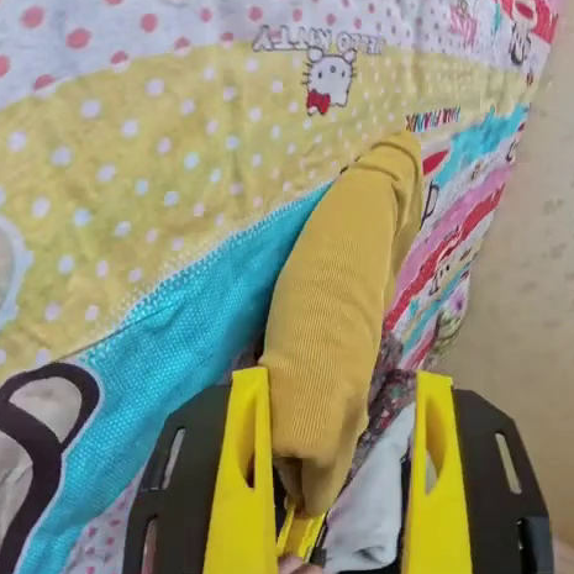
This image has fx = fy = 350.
> The surface at (222, 240) or the surface at (69, 422), farther from camera?
The surface at (222, 240).
> Report the depth value at the surface at (247, 227).
~33.8 centimetres.
> Does the camera see the surface at (485, 269) from a shorter distance than the surface at (111, 409)?
No.
> how far away is the surface at (78, 415) from the surface at (111, 409)
~3.3 centimetres.
> How far does the surface at (485, 269) sit from the surface at (222, 240)?
~190.7 centimetres.
> In the actual world, the surface at (108, 428) is how far from the surface at (69, 422)?
~4.3 centimetres.
> Would the surface at (78, 415) be more than 15 centimetres from the camera in this shot?
Yes.
